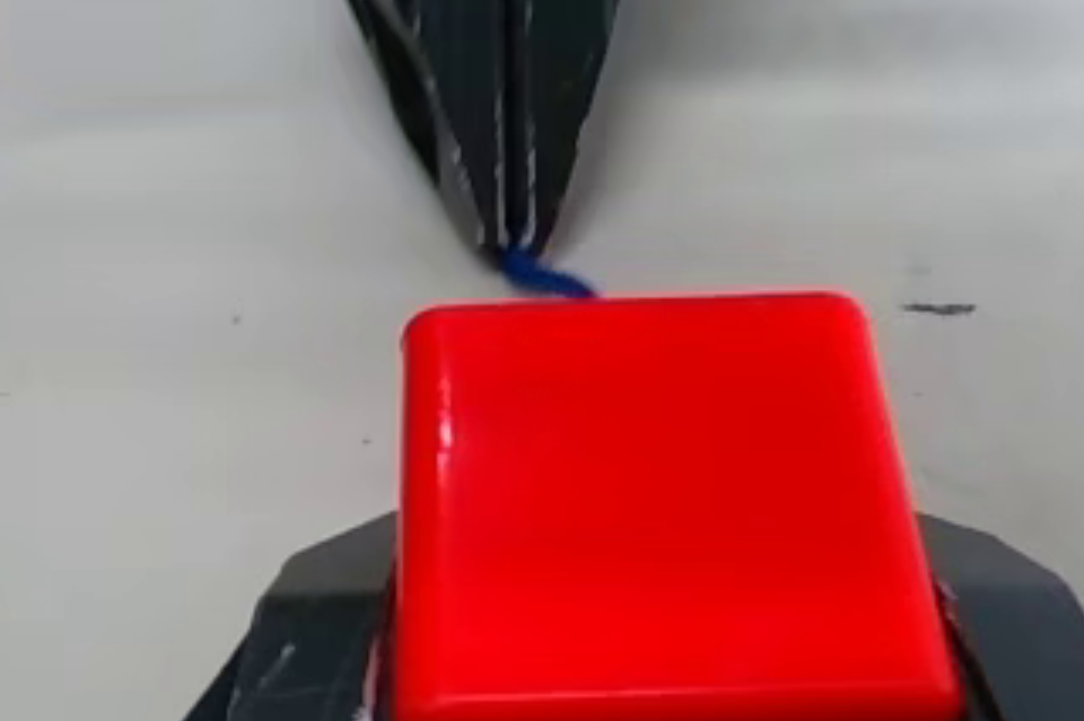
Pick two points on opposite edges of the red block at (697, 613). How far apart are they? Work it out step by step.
Physical span ~ 2.9 cm
Opposite edges: (398, 622), (936, 606)
Apparent span = sqrt((936 - 398)**2 + (622 - 606)**2) = 538 px
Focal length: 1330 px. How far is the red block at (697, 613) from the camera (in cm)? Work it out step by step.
Depth = focal length * physical span / apparent span = 1330 * 2.9 / 538 = 7.2 cm
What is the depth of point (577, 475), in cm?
7.6
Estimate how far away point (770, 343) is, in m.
0.081
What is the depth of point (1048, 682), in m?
0.068
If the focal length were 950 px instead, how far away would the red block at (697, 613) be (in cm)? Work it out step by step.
Depth = focal length * physical span / apparent span = 950 * 2.9 / 538 = 5.1 cm
